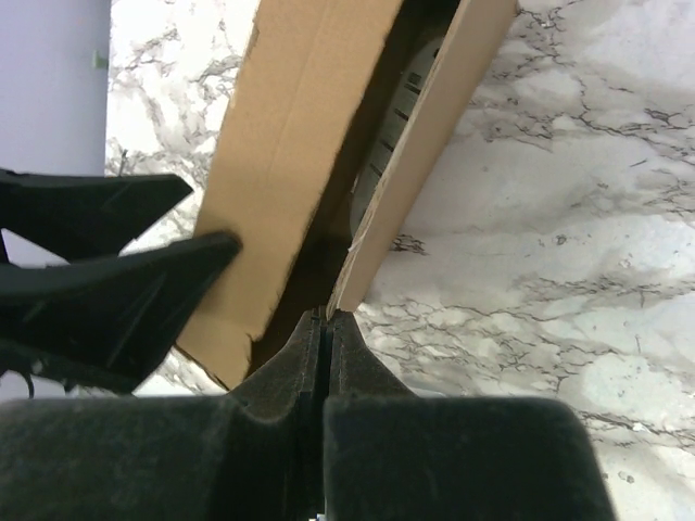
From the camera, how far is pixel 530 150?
30.0cm

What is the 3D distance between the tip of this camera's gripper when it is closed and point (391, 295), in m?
0.23

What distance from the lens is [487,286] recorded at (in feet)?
1.08

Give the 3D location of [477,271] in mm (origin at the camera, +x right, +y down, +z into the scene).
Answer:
(99, 6, 332)

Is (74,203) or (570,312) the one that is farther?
(570,312)

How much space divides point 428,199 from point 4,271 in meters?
0.28

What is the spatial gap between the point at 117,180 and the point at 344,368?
20.0cm

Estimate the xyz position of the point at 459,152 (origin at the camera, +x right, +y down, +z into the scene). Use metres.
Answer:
(0.084, -0.086, 0.329)

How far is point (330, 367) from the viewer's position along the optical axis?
0.09 metres

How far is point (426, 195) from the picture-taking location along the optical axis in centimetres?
35.0

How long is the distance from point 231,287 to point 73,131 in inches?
23.80

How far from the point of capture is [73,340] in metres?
0.17

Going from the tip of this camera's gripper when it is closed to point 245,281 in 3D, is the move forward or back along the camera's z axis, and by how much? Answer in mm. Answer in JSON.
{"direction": "forward", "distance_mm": 73}

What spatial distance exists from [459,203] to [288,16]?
20.3 cm

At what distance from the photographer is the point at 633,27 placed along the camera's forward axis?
0.26 m

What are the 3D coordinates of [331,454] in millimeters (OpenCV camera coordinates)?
(-1, 14, 31)

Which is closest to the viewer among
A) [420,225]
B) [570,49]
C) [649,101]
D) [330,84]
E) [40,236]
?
[330,84]

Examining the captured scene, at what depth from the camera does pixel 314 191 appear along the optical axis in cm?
19.5

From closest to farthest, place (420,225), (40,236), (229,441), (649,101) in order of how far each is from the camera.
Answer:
1. (229,441)
2. (40,236)
3. (649,101)
4. (420,225)

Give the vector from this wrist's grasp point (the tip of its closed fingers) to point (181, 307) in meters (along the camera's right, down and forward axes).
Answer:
(-0.076, 0.002, 0.057)

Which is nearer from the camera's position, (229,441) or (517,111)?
(229,441)

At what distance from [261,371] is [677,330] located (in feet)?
0.93

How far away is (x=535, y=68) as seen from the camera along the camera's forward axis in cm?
29.2

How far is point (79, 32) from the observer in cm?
62.2

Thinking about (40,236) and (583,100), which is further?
(583,100)

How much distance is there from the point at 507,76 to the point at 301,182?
0.20 metres

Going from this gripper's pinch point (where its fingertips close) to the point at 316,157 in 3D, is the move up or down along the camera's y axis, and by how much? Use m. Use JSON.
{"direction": "up", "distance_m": 0.066}
